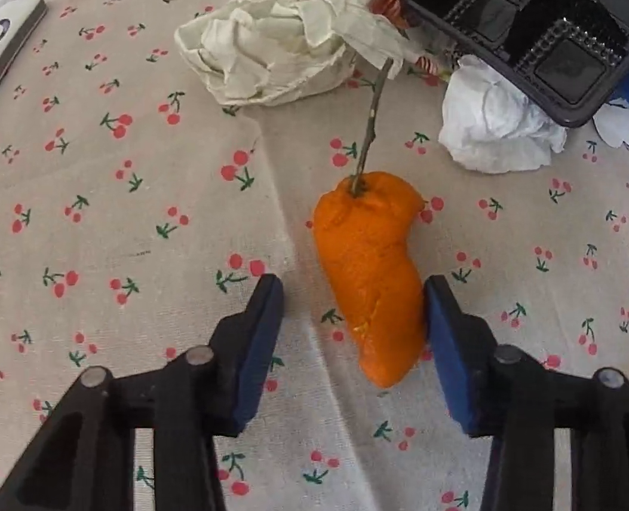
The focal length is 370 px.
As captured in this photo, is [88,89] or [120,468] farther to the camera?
[88,89]

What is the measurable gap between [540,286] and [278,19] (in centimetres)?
15.1

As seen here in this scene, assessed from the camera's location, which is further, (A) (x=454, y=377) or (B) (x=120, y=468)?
(A) (x=454, y=377)

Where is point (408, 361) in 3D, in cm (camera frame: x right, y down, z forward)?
(2.9, 3.5, 11.2)

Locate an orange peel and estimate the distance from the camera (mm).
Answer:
(370, 278), 108 mm

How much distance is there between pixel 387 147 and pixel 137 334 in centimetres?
12.6

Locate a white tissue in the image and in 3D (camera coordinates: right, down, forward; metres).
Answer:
[493,122], at (0.072, -0.052, 0.129)

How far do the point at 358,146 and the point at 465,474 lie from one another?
0.460 ft

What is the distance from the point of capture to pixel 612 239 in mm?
142

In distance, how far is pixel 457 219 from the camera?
0.142 meters

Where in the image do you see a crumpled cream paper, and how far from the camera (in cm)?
(272, 51), 11.7 cm

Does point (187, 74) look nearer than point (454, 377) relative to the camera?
No

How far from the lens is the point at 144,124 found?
0.146 metres

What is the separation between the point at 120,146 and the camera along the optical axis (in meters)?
0.142

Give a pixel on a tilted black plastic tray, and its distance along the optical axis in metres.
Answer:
[553,15], 0.107 metres

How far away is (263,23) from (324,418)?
5.49 inches

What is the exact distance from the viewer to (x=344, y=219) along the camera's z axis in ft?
0.378

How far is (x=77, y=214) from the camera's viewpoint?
133mm

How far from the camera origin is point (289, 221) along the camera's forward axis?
13.8 centimetres

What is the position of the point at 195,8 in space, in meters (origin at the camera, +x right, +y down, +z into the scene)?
(-0.074, -0.139, 0.170)

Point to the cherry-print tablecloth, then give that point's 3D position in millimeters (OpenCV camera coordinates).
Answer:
(128,189), at (-78, -24, 137)

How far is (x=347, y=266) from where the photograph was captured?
0.112 metres
